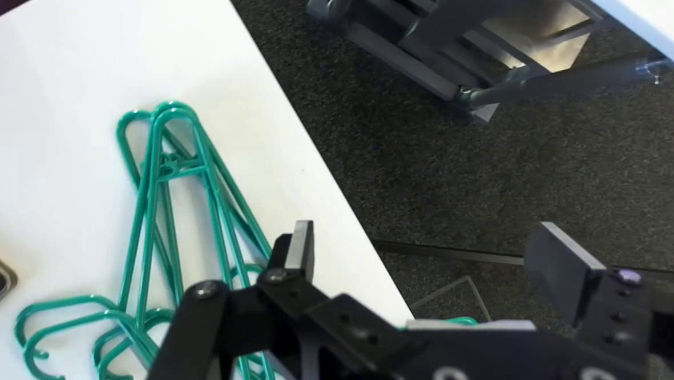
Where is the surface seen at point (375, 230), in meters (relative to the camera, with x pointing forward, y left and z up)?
(1.229, -0.123, -0.128)

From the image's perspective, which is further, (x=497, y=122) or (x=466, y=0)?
(x=497, y=122)

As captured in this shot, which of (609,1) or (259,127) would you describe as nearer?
(259,127)

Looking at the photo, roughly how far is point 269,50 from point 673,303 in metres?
1.145

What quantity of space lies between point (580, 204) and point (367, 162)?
0.740 meters

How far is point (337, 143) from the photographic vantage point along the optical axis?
117.9 centimetres

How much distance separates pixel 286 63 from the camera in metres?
1.136

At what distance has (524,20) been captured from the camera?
0.864 metres

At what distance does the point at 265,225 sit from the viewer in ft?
1.404

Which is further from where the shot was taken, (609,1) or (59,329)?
(609,1)

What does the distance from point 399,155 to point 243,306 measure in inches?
44.24

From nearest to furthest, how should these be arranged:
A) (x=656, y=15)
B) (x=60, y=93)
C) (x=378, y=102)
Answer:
(x=60, y=93) → (x=656, y=15) → (x=378, y=102)

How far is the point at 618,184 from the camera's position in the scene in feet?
4.291

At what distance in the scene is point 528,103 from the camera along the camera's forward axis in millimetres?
1231

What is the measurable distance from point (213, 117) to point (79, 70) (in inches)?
5.28

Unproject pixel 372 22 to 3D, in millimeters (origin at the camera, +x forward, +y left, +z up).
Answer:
(1100, -102, 473)

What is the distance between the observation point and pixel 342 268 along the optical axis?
44.4 centimetres

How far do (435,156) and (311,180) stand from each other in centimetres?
86.3

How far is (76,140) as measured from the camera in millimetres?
396

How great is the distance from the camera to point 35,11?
37.7 centimetres

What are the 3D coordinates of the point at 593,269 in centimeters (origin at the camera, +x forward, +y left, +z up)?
(11.5, -7.6, -2.4)

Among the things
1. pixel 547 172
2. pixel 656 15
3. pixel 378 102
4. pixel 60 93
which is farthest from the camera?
pixel 547 172

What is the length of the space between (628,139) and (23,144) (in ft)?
5.165
